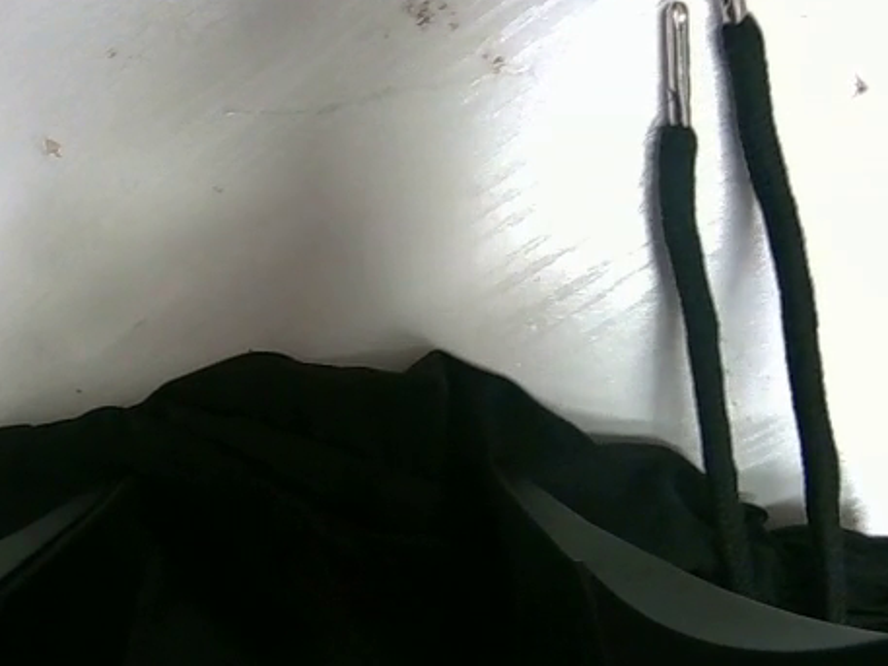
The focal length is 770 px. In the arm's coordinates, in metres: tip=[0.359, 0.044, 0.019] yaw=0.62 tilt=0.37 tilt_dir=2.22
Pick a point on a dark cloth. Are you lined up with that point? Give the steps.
Dark cloth: pixel (280, 641)
Where the gripper would land: (312, 480)
Gap right in the picture ≈ -0.006 m
Gap up in the picture ≈ -0.025 m
Picture right, in the arm's axes = (cos(yaw), sin(yaw)) = (cos(0.62), sin(0.62)) = (0.814, 0.581)
Picture up, in the arm's axes = (-sin(yaw), cos(yaw)) = (-0.581, 0.814)
Move = gap right × picture right + gap up × picture up = -0.006 × (0.814, 0.581) + (-0.025) × (-0.581, 0.814) = (0.010, -0.024) m
Goal = tip + move = (0.359, 0.044) + (0.010, -0.024) = (0.369, 0.020) m
Distance to move = √(0.010² + (-0.024)²) = 0.026 m
Lined up (within 0.02 m)? 0.026 ≥ 0.02, so no
